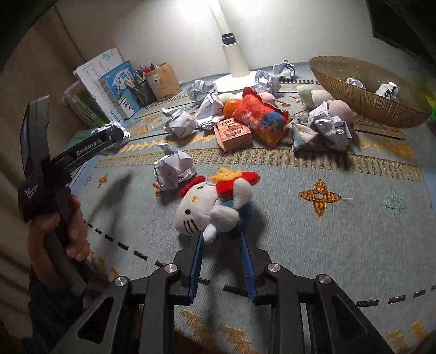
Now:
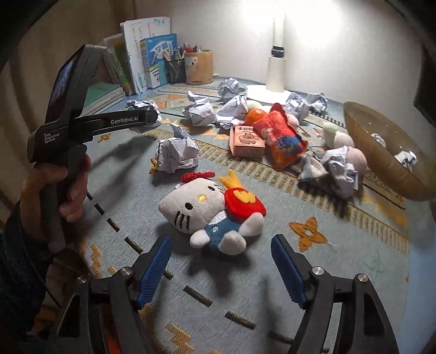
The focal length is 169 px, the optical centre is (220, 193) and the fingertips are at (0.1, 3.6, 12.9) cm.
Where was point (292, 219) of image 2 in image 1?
[300, 188]
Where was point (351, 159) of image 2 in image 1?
[334, 112]
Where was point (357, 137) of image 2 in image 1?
[333, 89]
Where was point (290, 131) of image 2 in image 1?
[268, 108]
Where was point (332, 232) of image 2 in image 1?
[342, 187]
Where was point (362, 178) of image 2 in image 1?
[352, 125]
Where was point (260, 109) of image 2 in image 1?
[233, 98]
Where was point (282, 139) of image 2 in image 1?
[264, 118]
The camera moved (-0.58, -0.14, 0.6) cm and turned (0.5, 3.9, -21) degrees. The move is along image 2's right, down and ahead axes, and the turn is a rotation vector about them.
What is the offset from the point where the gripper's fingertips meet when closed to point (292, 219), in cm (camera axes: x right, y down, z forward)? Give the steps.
In image 1: (300, 188)
Lens distortion: small
Without the rotation = (300, 188) rotated by (-0.5, -3.9, 21) degrees = (283, 216)
Parallax in x = 283 − 292 = -9 px, too small to triangulate
Depth ≈ 16.1 cm
Right of the camera ≈ 7.5 cm
Down from the camera ≈ 2.7 cm
Offset = (right, down, depth) − fingertips = (7.5, 2.7, 16.1) − (0.1, 3.6, 12.9) = (7.4, -0.9, 3.2) cm
Between the fingers? no
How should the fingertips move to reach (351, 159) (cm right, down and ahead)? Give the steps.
In image 1: (334, 112)
Lens distortion: too large to triangulate
Depth ≈ 16.5 cm
Right of the camera ≈ 16.9 cm
Down from the camera ≈ -4.3 cm
Offset = (right, down, depth) − fingertips = (16.9, -4.3, 16.5) − (0.1, 3.6, 12.9) = (16.8, -7.9, 3.6) cm
Between the fingers? no
